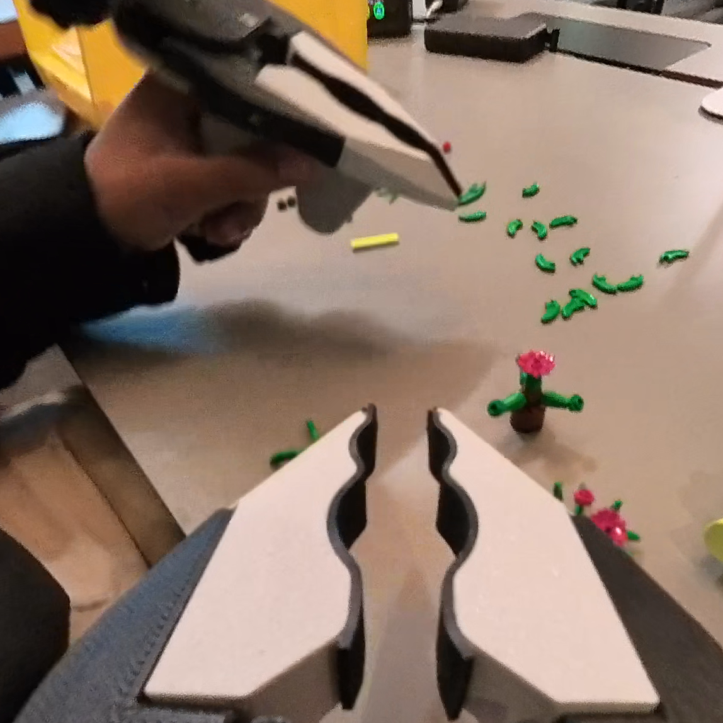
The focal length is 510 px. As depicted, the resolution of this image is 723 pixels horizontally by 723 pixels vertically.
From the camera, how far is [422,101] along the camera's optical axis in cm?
55.4

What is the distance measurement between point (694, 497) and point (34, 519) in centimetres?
32.8

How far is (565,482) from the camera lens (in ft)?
0.67

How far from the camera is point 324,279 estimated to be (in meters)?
0.34

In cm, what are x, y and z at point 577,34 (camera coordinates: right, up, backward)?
(26.0, 37.2, -66.0)

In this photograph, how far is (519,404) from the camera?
0.709 feet

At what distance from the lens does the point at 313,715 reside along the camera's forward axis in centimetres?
6.4

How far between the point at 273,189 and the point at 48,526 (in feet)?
0.69

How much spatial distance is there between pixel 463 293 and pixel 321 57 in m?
0.13

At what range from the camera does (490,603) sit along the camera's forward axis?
69mm

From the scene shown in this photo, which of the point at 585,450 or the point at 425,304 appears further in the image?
the point at 425,304

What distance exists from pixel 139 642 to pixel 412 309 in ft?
0.85

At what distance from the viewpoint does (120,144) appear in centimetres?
27.0

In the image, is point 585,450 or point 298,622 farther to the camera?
point 585,450

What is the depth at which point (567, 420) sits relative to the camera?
0.23 metres

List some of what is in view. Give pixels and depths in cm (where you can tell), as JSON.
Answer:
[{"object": "yellow box", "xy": [320, 7], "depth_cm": 55.6}, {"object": "small potted flower", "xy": [533, 400], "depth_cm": 21.8}, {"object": "leaf", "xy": [474, 192]}, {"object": "yellow bar", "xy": [375, 241], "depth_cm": 36.4}]

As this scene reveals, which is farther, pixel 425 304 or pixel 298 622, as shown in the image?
pixel 425 304

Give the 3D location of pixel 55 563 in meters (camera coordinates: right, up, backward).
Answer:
(-0.155, -0.105, -0.258)
